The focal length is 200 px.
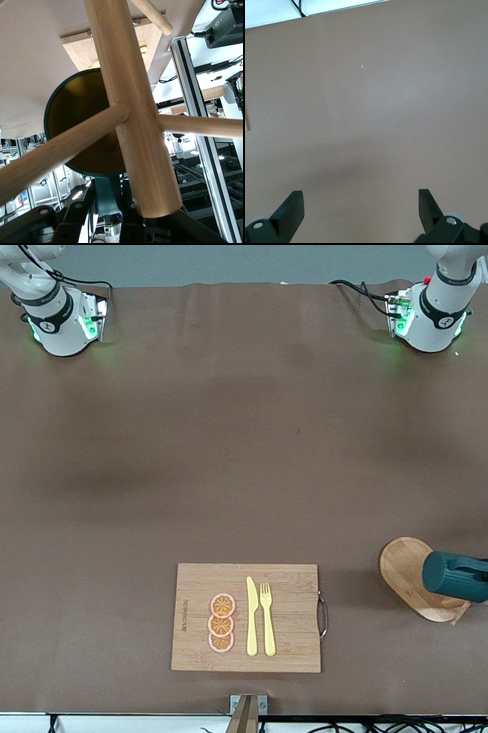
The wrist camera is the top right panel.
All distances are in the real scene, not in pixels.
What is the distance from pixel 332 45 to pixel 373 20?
157 mm

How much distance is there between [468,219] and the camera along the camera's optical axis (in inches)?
25.31

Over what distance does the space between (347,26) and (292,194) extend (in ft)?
2.012

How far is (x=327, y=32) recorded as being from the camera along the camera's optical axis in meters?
0.639

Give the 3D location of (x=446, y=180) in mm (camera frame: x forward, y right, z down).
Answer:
(641, 268, 196)

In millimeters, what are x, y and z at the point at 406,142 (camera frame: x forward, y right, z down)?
(642, 133, 68)

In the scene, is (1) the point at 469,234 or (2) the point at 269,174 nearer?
(1) the point at 469,234

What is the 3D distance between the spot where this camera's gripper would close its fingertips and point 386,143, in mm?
487

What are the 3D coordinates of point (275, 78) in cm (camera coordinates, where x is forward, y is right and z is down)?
(65.2, -29.8, -14.0)

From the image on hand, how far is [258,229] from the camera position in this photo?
103 millimetres

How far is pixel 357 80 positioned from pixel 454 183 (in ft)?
1.543

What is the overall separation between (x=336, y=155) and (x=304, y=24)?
0.440m

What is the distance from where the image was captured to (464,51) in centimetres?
62.2

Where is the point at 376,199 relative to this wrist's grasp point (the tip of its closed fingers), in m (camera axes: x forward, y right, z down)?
(0.491, 0.037, 0.201)

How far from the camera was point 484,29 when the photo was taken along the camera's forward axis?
24.25 inches

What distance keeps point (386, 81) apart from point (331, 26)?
25.0 cm

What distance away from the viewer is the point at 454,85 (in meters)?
0.628

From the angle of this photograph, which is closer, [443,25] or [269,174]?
[443,25]

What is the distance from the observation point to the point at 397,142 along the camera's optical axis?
0.644 metres

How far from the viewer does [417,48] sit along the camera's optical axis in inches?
24.73

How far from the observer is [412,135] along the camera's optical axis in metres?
0.641

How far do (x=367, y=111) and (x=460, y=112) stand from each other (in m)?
0.306

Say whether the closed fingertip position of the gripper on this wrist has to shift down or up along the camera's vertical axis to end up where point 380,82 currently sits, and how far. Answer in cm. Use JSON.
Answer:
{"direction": "up", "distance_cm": 18.8}

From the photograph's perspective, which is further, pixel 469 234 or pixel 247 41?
pixel 247 41

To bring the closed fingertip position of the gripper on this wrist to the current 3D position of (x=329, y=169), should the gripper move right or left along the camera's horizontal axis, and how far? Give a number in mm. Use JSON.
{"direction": "left", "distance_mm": 118}
